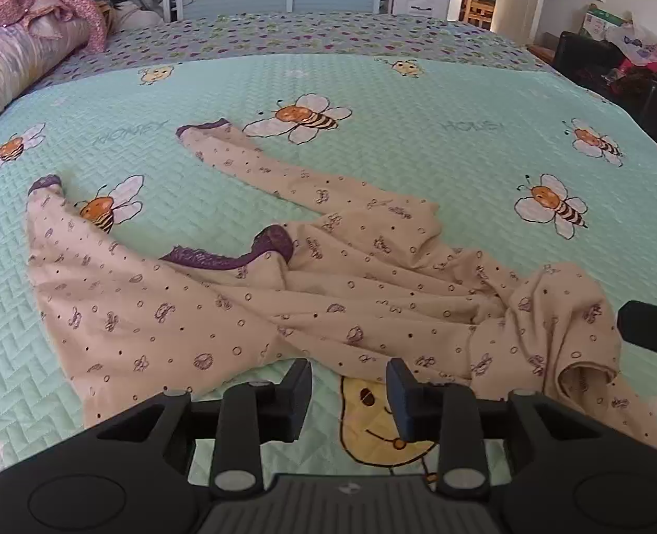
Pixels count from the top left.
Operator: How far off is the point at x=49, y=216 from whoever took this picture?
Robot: roughly 15.2 inches
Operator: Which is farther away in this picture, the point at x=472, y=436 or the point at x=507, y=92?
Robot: the point at x=507, y=92
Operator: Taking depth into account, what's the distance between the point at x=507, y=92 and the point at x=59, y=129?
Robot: roughly 36.6 inches
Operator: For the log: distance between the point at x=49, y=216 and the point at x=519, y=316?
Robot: roughly 19.7 inches
